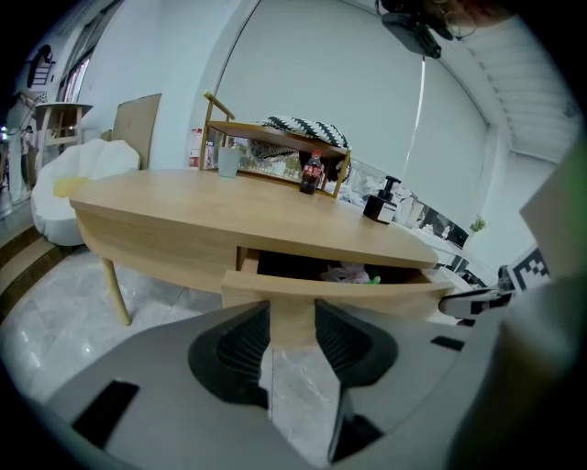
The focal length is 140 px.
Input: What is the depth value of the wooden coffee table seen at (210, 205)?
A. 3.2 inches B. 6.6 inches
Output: B.
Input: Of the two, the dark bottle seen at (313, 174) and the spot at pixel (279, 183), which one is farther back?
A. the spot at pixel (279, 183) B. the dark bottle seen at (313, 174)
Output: A.
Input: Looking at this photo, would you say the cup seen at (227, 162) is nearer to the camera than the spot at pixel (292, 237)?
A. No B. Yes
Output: A.
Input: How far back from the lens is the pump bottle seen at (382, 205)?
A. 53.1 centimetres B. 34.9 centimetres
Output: B.
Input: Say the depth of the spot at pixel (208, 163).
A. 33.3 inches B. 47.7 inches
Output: A.
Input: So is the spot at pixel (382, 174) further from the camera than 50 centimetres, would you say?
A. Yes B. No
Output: A.
